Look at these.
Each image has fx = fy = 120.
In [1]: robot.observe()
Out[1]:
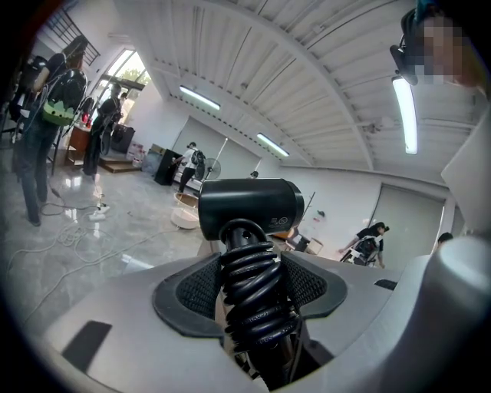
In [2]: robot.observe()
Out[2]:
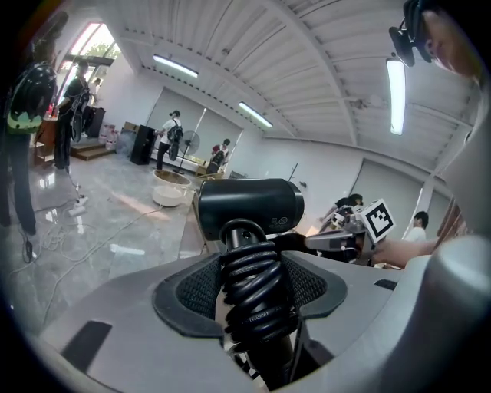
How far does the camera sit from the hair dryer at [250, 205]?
I'd say 11 centimetres.

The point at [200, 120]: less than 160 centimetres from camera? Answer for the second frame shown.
nope

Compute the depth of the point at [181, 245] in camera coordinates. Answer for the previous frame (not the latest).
Roughly 138 centimetres.

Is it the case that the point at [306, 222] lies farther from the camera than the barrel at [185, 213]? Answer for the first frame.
yep

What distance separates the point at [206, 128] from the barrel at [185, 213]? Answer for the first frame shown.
Approximately 386 centimetres.

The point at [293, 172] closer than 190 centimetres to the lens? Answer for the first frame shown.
nope

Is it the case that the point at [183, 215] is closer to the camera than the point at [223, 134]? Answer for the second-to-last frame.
yep

